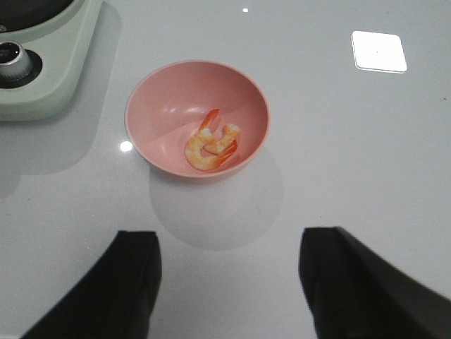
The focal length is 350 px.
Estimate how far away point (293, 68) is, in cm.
43.7
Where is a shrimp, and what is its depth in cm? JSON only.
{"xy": [202, 138], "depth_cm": 35.6}
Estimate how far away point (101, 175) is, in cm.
35.0
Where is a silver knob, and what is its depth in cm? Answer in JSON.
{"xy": [16, 65], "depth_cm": 31.7}
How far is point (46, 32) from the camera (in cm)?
35.9
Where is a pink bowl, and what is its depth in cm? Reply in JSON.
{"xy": [168, 106], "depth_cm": 36.3}
